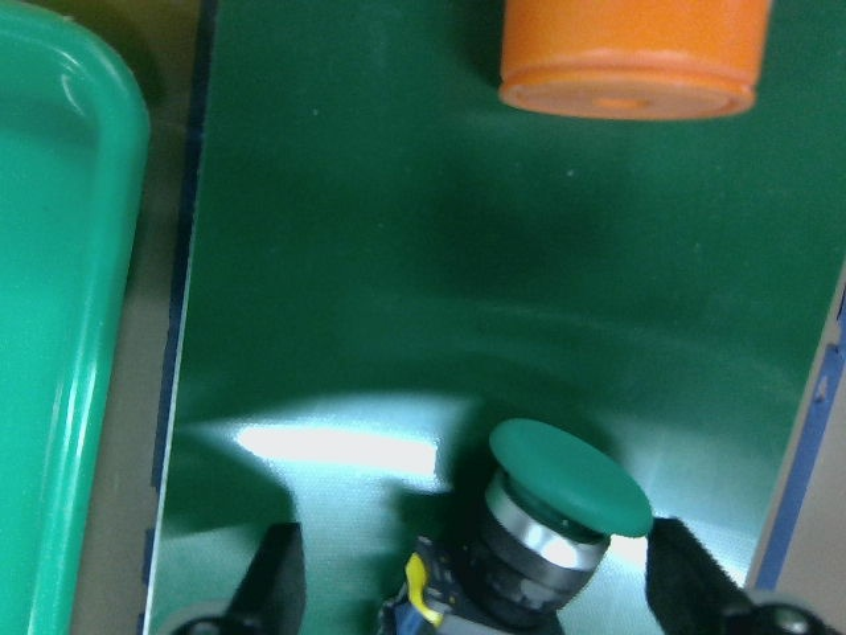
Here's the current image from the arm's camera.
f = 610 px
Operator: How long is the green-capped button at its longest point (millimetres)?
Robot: 38 mm end to end.
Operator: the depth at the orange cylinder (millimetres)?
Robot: It's about 96 mm away.
